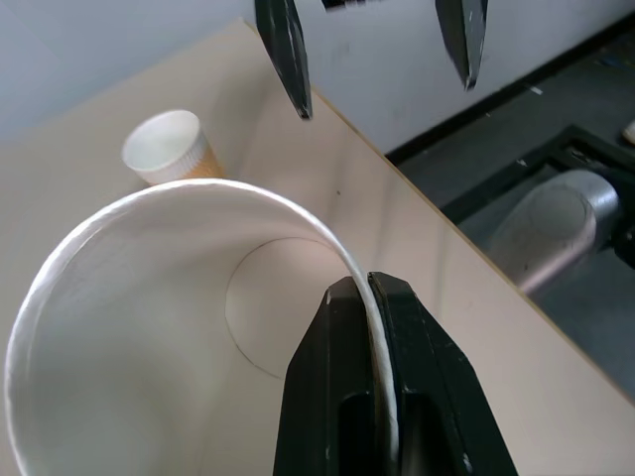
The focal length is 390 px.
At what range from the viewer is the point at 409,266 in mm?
295

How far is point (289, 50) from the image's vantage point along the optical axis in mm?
128

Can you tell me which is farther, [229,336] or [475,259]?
[475,259]

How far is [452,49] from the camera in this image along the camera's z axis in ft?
0.42

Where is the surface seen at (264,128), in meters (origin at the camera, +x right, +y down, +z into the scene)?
(-0.054, -0.113, 0.398)

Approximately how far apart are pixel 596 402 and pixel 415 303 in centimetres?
23.3

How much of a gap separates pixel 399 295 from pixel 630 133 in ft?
4.00

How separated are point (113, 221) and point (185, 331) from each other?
6.1cm

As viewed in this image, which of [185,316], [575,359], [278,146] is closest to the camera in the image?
[185,316]

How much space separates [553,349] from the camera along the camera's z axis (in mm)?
248

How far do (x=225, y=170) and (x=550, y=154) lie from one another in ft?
3.04

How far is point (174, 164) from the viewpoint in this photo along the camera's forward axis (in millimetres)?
293

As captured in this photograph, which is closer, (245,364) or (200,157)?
(245,364)

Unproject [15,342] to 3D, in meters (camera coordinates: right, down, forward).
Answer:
(-0.052, 0.018, 0.067)

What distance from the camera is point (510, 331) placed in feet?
0.85

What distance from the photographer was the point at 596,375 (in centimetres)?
23.6

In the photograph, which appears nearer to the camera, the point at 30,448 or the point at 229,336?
the point at 30,448

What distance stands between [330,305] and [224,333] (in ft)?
0.26

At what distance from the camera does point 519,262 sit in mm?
428

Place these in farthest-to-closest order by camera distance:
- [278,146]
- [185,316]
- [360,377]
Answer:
[278,146]
[185,316]
[360,377]

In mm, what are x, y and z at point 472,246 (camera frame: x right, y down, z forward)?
(116, 5, 292)

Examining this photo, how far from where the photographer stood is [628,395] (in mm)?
230

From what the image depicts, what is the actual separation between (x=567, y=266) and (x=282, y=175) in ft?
1.01
